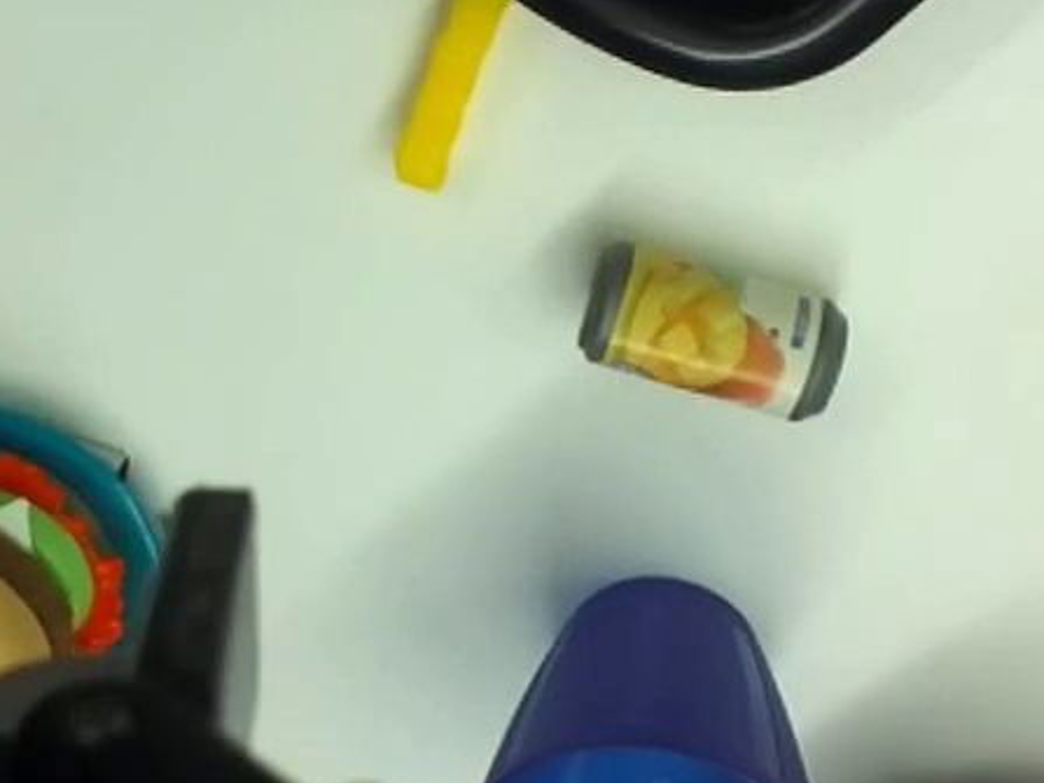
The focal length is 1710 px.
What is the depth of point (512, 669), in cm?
44.4
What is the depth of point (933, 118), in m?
0.357
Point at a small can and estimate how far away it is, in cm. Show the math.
Pixel: (732, 335)
Endpoints: (590, 296), (842, 367)
Span in pixels = sqrt((842 - 590)**2 + (367 - 296)**2) = 262 px
Actual span ~ 5.5 cm
Depth = focal length * actual span / span in pixels = 1710 * 5.5 / 262 = 35.9 cm
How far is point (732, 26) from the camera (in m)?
0.330
